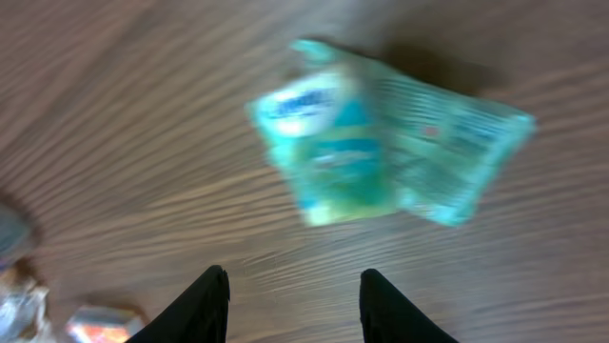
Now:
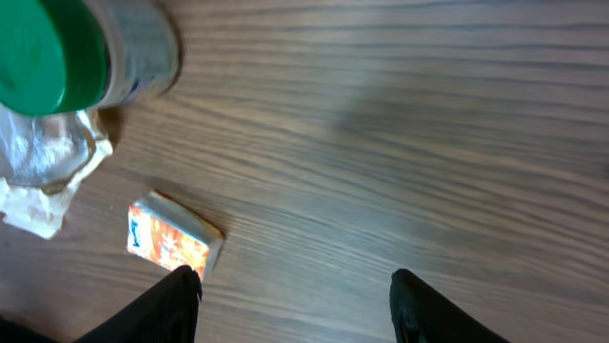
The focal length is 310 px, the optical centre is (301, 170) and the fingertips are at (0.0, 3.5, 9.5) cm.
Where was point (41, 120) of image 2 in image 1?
out of view
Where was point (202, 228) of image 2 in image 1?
[120, 315]
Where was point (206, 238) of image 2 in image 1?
[123, 321]
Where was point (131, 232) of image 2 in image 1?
[79, 341]
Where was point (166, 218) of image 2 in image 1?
[92, 320]
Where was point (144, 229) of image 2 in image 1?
[81, 336]
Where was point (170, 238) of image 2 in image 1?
[97, 335]
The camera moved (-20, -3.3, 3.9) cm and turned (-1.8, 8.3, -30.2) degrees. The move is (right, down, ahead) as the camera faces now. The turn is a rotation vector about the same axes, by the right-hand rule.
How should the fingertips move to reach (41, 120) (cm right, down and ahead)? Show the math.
Same point in image 1: out of view, so can't triangulate
Depth ≈ 22.7 cm
Right of the camera ≈ -19.3 cm
Down from the camera ≈ -3.7 cm
Offset = (right, down, depth) − fingertips = (-19.3, -3.7, 22.7) − (0.0, 3.5, 9.5) = (-19.3, -7.2, 13.2) cm
Would the fingertips close on that exact spot? no
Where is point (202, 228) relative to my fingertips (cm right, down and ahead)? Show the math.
Same point in image 1: (120, 315)
Lens distortion: small
Without the rotation = (120, 315) rotated by (1.8, -8.3, 30.2) degrees = (4, 186)
Parallax in x = 4 − 202 = -198 px
Pixels from centre = 4 − 301 = -297 px
Depth = (focal length × move right − pixels from centre × move ahead) / parallax = (310 × (-20) − (-297) × 3.9) / (-198) = (-6200 − (-1158.3)) / (-198) = -5041.7 / (-198) = 25.5 cm
Right of the camera = (x − centre x) × depth / focal length = (202 − 301) × 25.5 / 310 = -8.1 cm
Down from the camera = (y − centre y) × depth / focal length = (228 − 170) × 25.5 / 310 = 4.8 cm
Offset = (right, down, depth) − fingertips = (-8.1, 4.8, 25.5) − (0.0, 3.5, 9.5) = (-8.1, 1.3, 16.0) cm
Would the fingertips close on that exact spot? no
